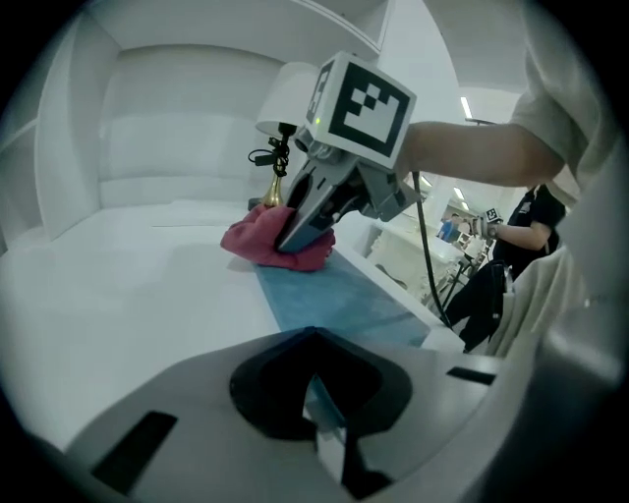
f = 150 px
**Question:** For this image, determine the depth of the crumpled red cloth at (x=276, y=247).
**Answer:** 16.6 centimeters.

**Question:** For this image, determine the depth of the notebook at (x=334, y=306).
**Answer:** 15.5 centimeters.

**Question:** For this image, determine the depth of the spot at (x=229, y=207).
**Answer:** 35.7 centimeters.

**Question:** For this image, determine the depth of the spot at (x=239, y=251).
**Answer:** 14.8 centimeters.

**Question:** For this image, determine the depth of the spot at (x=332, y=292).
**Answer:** 17.3 centimeters.

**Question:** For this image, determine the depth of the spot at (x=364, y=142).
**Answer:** 8.0 centimeters.

